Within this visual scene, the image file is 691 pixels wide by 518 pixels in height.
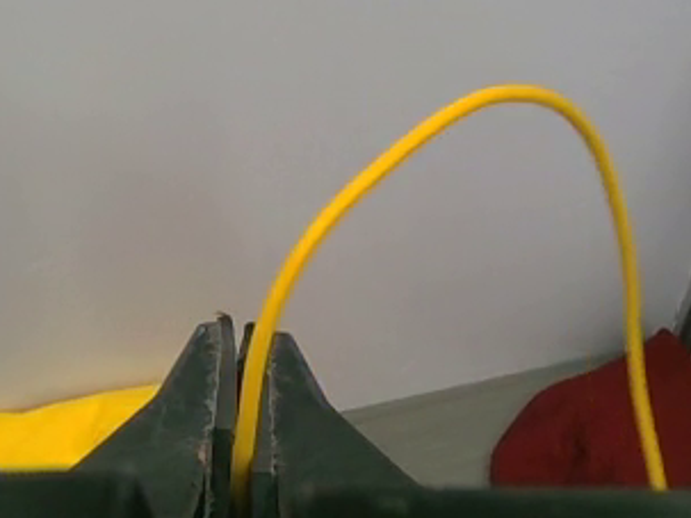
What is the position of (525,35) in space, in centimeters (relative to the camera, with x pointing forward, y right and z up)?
(55.1, 10.8, 13.6)

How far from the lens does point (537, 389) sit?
767 millimetres

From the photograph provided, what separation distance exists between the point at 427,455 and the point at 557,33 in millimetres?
339

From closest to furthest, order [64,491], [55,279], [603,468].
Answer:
[64,491]
[55,279]
[603,468]

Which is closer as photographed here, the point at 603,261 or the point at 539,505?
the point at 539,505

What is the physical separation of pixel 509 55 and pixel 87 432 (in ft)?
1.233

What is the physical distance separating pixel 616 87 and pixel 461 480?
0.312 metres

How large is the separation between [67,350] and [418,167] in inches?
10.68

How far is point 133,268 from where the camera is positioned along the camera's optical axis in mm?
579

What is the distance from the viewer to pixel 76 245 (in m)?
0.553

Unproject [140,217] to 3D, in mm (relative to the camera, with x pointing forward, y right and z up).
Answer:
(554, -130, 26)

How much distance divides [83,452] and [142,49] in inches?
11.27

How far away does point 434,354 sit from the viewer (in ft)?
2.400

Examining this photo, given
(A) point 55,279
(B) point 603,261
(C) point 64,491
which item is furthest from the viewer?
(B) point 603,261

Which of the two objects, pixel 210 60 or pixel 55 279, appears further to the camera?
pixel 55 279

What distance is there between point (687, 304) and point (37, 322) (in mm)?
526

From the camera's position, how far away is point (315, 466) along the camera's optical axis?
8.6 centimetres

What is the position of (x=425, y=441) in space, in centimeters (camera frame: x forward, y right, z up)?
(72.4, 6.2, -14.5)

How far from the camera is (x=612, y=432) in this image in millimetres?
688

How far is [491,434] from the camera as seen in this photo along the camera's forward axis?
2.401 feet

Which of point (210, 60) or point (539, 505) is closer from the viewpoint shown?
point (539, 505)

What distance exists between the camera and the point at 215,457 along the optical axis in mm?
89

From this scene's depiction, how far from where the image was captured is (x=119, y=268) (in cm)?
57.5
